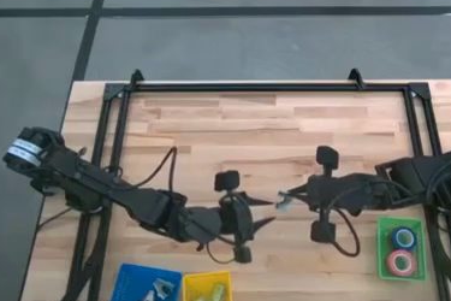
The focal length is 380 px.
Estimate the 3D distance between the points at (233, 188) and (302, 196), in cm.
14.3
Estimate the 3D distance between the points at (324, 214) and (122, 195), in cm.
38.3
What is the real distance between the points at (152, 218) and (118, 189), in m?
0.080
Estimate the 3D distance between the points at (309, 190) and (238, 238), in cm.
18.0
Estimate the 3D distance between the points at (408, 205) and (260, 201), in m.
0.287
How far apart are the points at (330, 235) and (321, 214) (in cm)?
4.2
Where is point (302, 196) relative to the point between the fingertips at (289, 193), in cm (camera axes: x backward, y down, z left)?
3.4, 0.3, -2.4
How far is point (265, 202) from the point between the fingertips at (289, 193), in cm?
5.8
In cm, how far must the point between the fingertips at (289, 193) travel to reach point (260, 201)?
6.8
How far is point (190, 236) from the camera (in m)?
0.639
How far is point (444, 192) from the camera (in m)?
0.905
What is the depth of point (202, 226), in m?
0.650
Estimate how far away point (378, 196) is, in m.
0.645
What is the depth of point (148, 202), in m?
0.702
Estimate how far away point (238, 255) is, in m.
0.744
